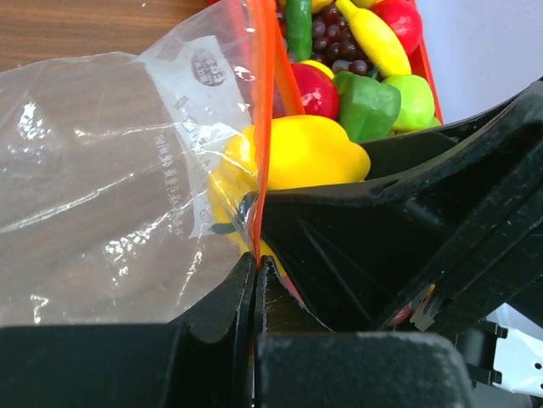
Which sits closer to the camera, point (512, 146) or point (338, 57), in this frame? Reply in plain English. Point (512, 146) is in front.
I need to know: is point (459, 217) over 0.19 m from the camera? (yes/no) no
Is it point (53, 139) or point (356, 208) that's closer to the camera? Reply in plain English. Point (356, 208) is nearer.
